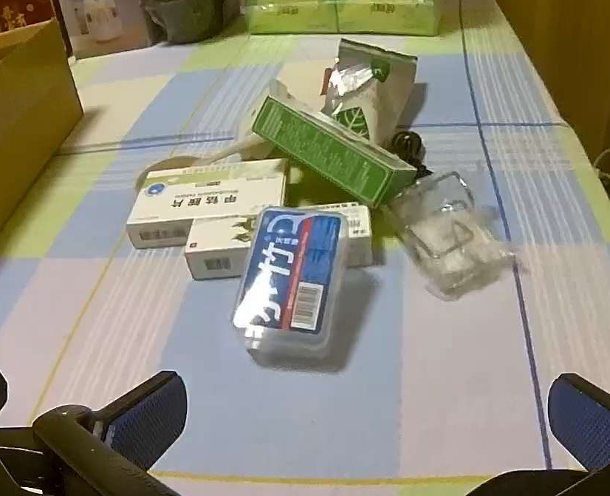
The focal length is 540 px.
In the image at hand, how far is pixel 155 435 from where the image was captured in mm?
107

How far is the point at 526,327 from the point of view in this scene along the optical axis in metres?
0.312

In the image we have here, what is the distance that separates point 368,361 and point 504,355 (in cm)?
7.9

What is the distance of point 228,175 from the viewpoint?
437mm

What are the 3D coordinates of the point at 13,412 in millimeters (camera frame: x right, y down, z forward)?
(-190, 105, 311)

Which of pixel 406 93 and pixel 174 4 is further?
pixel 174 4

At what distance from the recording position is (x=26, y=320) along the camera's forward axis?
37.7cm

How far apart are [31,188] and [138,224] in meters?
0.200

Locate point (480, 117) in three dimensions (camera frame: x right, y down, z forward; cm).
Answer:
(16.8, -12.7, 50.8)

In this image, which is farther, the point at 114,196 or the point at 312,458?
the point at 114,196

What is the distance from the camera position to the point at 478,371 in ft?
0.969

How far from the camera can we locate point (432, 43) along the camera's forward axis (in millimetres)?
654

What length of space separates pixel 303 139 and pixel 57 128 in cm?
33.6

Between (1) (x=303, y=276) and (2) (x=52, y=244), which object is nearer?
(1) (x=303, y=276)

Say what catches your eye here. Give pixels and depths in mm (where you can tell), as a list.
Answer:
- small white medicine box (230, 250): 368 mm
- clear plastic container (447, 236)
- blue label (296, 284): 310 mm

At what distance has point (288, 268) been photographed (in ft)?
1.037

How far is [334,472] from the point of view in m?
0.262

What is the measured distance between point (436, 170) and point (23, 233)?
375mm
